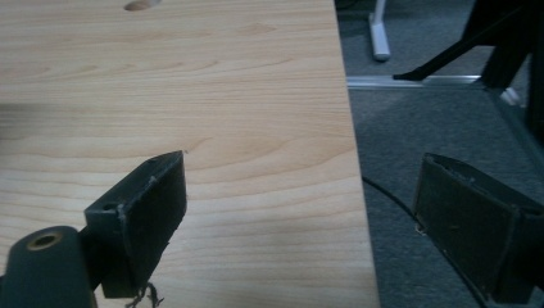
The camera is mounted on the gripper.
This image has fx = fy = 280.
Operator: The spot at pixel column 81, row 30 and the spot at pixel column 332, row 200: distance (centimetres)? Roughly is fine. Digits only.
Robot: 36
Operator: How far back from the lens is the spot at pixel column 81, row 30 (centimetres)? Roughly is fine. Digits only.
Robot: 33
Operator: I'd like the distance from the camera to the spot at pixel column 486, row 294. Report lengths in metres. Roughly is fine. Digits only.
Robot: 0.07
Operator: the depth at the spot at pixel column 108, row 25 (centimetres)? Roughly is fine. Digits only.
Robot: 34
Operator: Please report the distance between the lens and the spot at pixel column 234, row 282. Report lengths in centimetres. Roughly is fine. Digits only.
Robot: 12
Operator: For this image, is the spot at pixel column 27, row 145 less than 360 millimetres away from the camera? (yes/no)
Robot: yes
